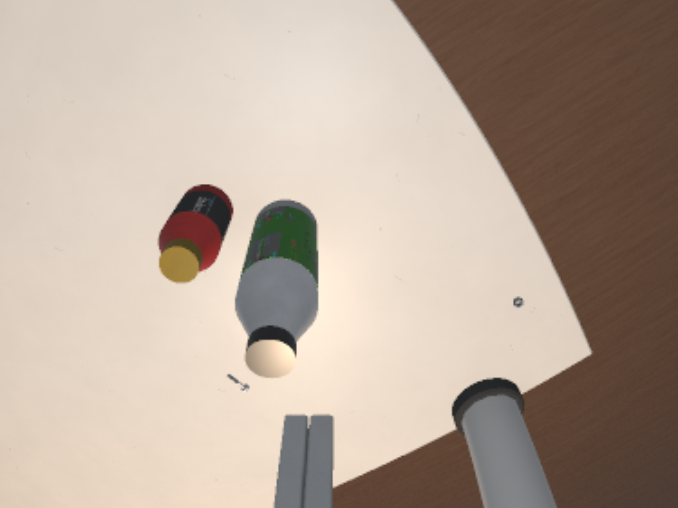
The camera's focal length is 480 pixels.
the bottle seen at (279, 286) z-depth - 11.7 inches
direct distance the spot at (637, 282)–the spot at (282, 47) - 59.5 inches
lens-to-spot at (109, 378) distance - 19.7 inches
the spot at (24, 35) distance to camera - 12.6 inches
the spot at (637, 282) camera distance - 55.2 inches
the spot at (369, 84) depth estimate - 14.4 inches
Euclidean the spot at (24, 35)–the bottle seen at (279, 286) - 12.5 inches
